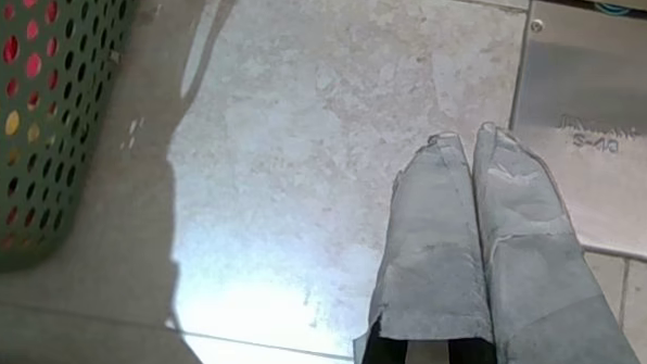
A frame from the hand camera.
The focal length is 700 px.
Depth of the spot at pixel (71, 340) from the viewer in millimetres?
662
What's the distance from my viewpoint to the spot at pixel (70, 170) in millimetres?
628
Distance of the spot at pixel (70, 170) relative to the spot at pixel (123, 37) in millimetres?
145
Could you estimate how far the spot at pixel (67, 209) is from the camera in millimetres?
647
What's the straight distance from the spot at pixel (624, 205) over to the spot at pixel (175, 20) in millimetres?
484
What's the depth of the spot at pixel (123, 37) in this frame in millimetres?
693
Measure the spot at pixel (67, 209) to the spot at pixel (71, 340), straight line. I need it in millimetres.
120
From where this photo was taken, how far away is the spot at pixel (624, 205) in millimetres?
660
